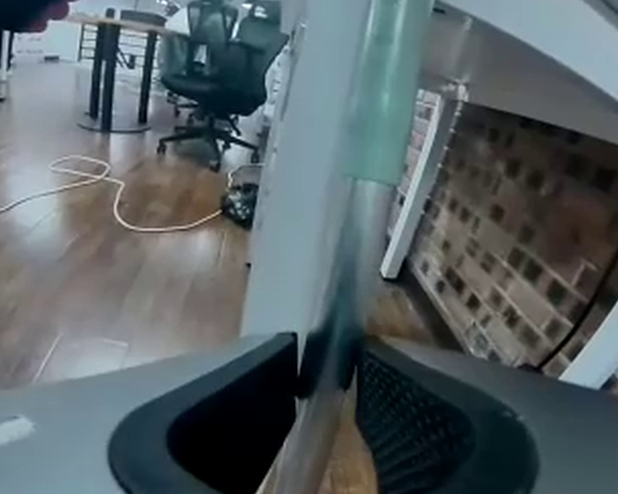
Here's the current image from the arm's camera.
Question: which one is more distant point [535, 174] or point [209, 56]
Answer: point [209, 56]

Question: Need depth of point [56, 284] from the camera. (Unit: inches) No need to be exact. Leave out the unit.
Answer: 29

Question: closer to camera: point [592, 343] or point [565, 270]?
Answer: point [592, 343]

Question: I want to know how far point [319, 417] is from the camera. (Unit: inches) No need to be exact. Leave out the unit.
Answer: 4

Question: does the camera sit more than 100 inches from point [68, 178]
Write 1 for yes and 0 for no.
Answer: 0

